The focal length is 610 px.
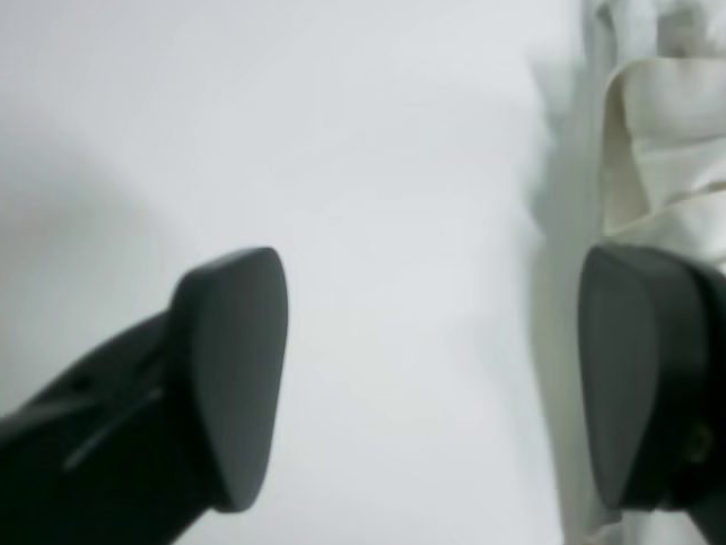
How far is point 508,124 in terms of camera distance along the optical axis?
0.27 metres

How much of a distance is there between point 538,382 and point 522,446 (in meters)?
0.03

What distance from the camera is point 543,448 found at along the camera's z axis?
0.24 metres

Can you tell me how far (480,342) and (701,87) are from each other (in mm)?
132

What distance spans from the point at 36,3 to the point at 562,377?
9.94 inches

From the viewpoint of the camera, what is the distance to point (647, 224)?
8.67 inches

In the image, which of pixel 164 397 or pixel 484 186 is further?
pixel 484 186

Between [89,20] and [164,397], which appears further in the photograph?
[89,20]

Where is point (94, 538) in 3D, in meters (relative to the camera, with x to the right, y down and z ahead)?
(-0.031, 0.031, 0.074)

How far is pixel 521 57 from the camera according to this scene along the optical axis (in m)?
0.28

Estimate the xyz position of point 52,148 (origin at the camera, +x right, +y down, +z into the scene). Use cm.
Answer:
(-11.2, -4.4, 24.8)

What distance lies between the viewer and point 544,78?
277mm

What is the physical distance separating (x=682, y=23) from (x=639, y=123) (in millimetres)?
62

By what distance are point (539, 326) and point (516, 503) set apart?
0.238 ft

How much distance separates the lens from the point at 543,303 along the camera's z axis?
251mm

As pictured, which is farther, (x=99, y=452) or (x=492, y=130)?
(x=492, y=130)

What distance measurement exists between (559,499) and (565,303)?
0.08 metres

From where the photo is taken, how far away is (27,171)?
0.804ft

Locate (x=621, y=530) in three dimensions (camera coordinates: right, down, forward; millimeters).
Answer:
(103, 102, 224)

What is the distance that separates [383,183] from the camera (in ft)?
0.84

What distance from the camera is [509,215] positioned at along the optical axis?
0.26m
